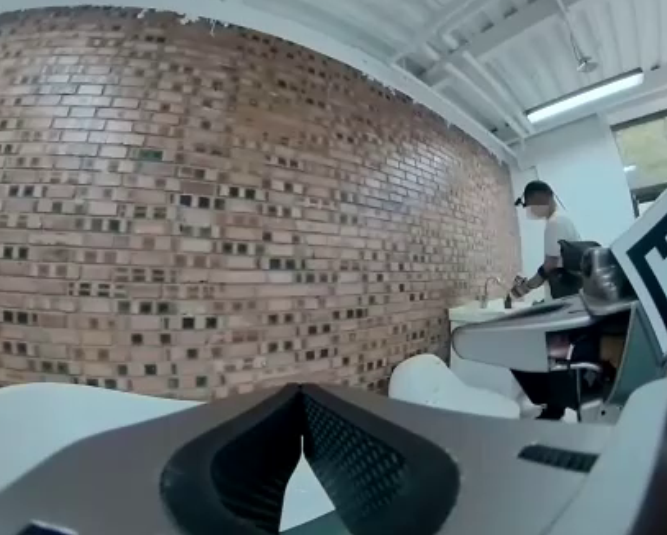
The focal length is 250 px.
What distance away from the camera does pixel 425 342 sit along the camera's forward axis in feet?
5.341

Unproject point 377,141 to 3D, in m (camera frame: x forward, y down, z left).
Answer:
(1.490, -0.795, -0.300)

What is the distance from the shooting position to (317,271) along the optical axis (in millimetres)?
1193

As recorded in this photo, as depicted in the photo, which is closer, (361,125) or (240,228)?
(240,228)

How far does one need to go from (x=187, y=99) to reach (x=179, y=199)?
501mm

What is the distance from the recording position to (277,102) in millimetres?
1122

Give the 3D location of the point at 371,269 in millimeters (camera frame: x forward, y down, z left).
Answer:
(1383, 14, -209)

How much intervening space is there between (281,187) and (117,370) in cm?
105.2

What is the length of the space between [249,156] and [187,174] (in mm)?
298

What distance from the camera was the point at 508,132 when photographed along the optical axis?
2768 millimetres

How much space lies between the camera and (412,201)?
1.623m

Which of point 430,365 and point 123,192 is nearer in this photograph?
point 123,192

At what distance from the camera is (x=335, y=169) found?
1.290 m

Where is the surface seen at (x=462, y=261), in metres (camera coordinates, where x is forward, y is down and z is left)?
(1.939, -0.039, -1.045)

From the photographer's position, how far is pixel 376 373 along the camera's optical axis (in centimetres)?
137.9

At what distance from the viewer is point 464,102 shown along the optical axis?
2338 mm

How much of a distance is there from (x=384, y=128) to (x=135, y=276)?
5.455ft

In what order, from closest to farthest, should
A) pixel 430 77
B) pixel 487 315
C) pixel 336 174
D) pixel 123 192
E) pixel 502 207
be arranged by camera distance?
pixel 123 192 → pixel 336 174 → pixel 487 315 → pixel 430 77 → pixel 502 207

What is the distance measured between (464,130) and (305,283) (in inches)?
90.70

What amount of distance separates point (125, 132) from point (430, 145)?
2008mm

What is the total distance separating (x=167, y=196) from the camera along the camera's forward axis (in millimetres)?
835

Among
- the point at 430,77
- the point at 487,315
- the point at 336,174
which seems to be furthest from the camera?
the point at 430,77

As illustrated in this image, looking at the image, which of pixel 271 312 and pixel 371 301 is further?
pixel 371 301
